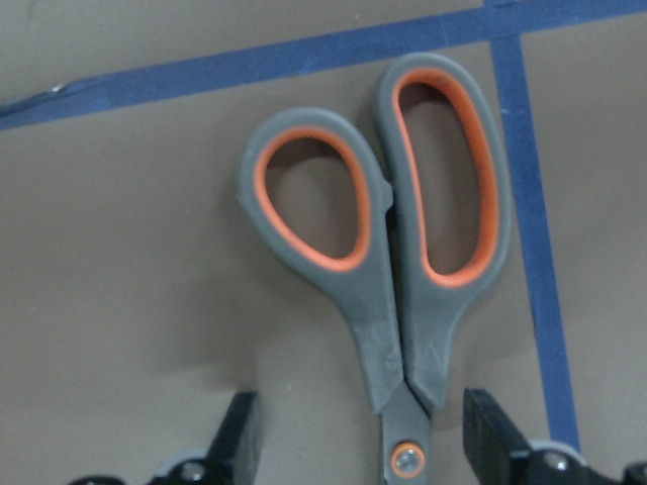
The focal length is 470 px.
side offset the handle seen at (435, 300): right 2 centimetres
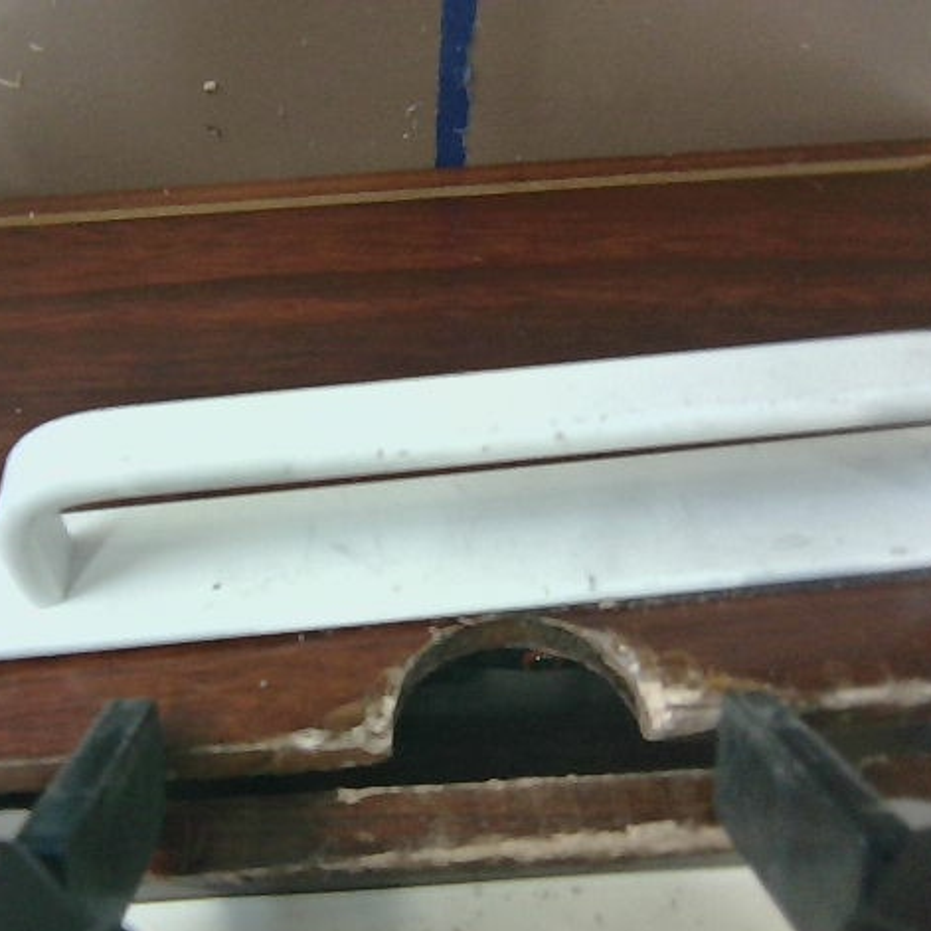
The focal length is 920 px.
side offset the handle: right 6 centimetres
